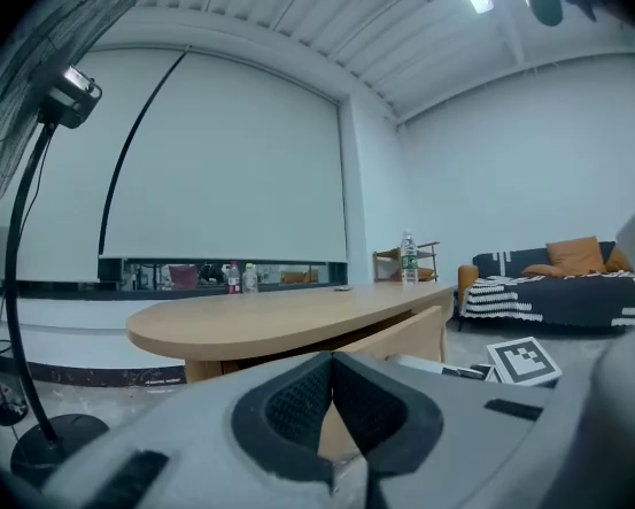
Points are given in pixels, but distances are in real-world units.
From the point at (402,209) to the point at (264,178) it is 1.54 metres.
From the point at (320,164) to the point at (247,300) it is 1.50 metres.
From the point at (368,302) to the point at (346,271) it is 1.33 metres.
